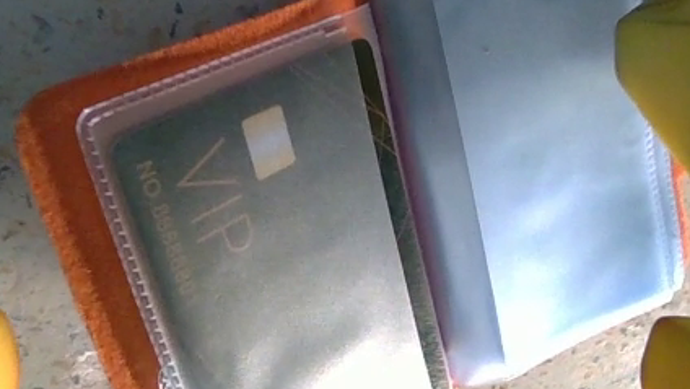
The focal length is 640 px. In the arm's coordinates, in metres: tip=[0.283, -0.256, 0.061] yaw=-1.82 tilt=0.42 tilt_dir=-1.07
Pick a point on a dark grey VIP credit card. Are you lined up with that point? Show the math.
Dark grey VIP credit card: pixel (262, 191)
Spot straight below the gripper: (287, 279)
Error right in the image ~ -0.004 m
Error up in the image ~ 0.016 m
Image right, in the arm's axes = (cos(yaw), sin(yaw)) = (cos(-1.82), sin(-1.82)) = (-0.247, -0.969)
Image up, in the arm's axes = (-sin(yaw), cos(yaw)) = (0.969, -0.247)
Move = error right * image right + error up * image up = -0.004 * (-0.247, -0.969) + 0.016 * (0.969, -0.247) = (0.016, 0.000) m
Target = tip + move = (0.283, -0.256) + (0.016, 0.000) = (0.299, -0.256) m
Length of the move = sqrt(0.016**2 + 0.000**2) = 0.016 m
Lined up (within 0.02 m)? 0.016 < 0.02, so yes
